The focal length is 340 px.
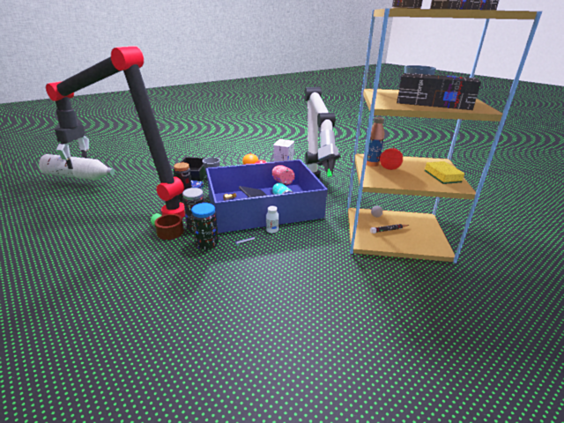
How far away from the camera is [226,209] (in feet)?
3.791

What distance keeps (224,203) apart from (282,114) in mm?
1653

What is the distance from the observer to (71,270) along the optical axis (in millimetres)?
1005

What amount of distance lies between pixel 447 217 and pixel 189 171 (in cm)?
101.3

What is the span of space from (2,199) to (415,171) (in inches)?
61.91

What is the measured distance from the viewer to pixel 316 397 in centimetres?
68.7

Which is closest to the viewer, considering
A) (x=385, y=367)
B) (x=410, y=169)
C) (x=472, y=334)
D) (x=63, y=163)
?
(x=385, y=367)

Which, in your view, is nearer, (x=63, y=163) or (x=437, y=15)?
(x=437, y=15)

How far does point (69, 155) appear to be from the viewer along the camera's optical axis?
55.11 inches

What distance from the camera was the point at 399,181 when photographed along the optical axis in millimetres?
1017

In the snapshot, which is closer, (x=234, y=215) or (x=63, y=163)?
(x=234, y=215)

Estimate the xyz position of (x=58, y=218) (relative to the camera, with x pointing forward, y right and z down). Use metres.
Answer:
(1.258, -0.820, 0.024)

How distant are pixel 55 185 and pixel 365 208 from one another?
1.328m

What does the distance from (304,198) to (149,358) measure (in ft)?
2.305

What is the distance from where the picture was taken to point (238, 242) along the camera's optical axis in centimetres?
113.5

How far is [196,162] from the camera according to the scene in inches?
65.39

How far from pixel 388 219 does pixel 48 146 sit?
1.851 m

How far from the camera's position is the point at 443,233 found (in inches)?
46.46

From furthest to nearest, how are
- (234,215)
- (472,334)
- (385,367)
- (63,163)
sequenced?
(63,163)
(234,215)
(472,334)
(385,367)

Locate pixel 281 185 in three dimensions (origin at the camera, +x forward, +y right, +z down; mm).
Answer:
(1315, -2, -100)

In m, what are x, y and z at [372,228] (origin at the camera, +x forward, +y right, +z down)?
(1.167, 0.308, 0.059)

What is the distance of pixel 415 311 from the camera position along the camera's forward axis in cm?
89.0

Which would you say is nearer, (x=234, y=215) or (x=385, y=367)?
(x=385, y=367)
